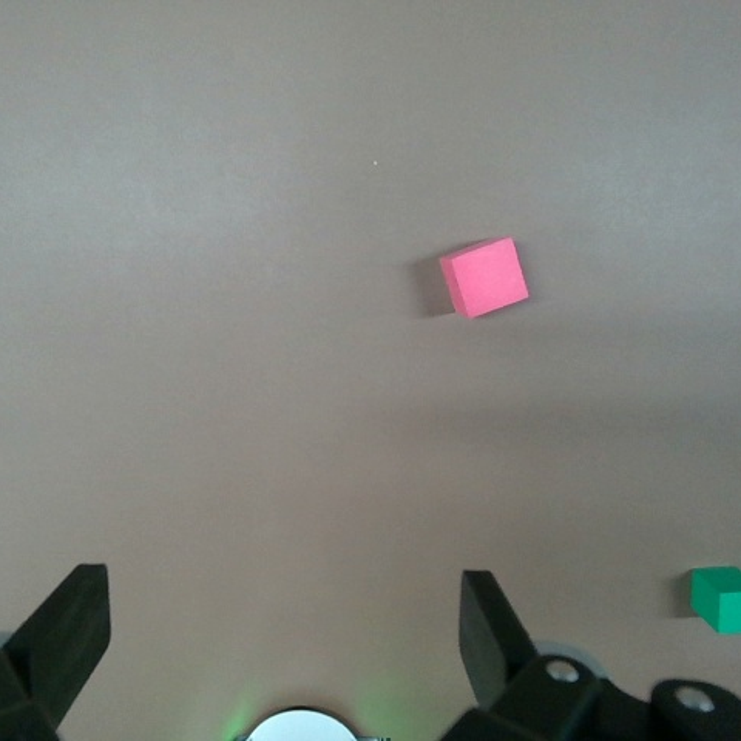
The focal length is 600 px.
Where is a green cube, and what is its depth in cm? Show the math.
Location: (727, 598)
Opposite edges: (729, 567), (729, 632)
Size in the image = 632 - 567 = 65 px
Actual size ≈ 6.9 cm
Depth = focal length * actual size / size in the image = 600 * 6.9 / 65 = 63.7 cm
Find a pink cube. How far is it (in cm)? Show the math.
Location: (483, 277)
Opposite edges: (450, 288), (520, 266)
Size in the image = sqrt((520 - 450)^2 + (288 - 266)^2) = 73 px
Actual size ≈ 6.7 cm
Depth = focal length * actual size / size in the image = 600 * 6.7 / 73 = 55.1 cm
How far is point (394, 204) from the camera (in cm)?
59.8
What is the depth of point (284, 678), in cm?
70.9
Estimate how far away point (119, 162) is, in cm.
59.3
